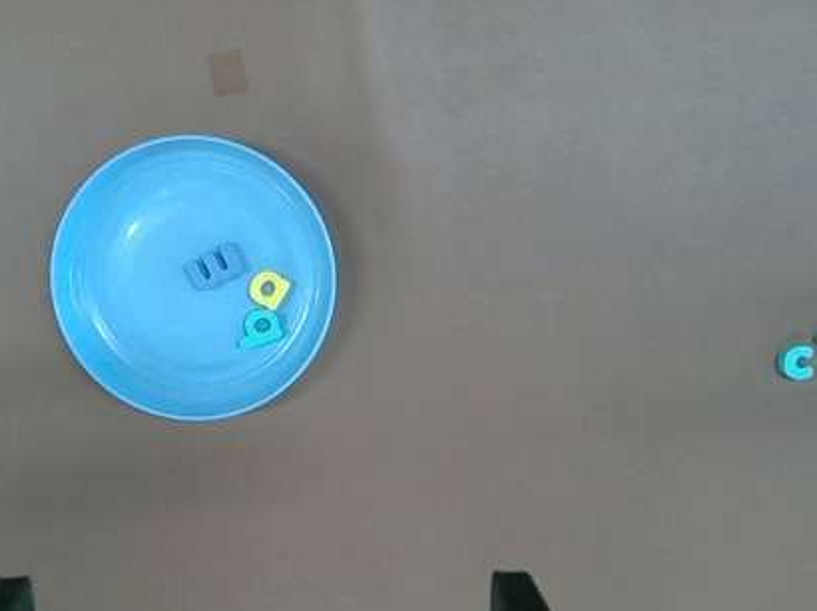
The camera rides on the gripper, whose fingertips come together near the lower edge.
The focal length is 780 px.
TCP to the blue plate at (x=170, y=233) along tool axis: 15.5 in
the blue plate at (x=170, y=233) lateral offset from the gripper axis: 3.7 in left
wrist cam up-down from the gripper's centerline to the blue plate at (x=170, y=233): 2.9 in up
